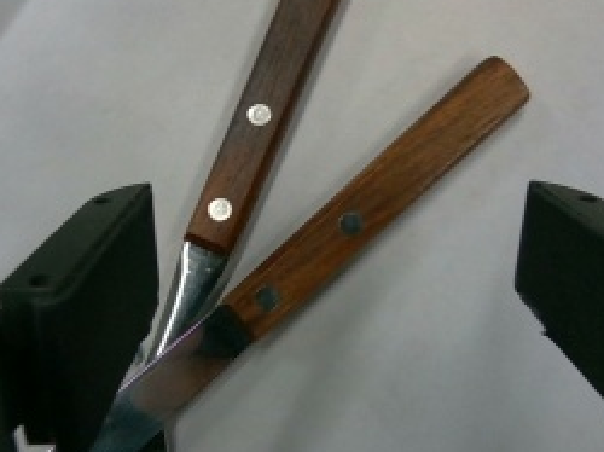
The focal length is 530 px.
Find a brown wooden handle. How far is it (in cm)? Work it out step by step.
Position in the image: (486, 97)
Edges: (242, 320), (513, 72)
Size in the image = sqrt((513 - 242)^2 + (320 - 72)^2) = 367 px
Real size ≈ 9.5 cm
Distance = focal length * real size / size in the image = 530 * 9.5 / 367 = 13.7 cm
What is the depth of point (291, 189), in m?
0.143
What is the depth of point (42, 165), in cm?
14.5
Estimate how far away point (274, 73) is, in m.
0.140
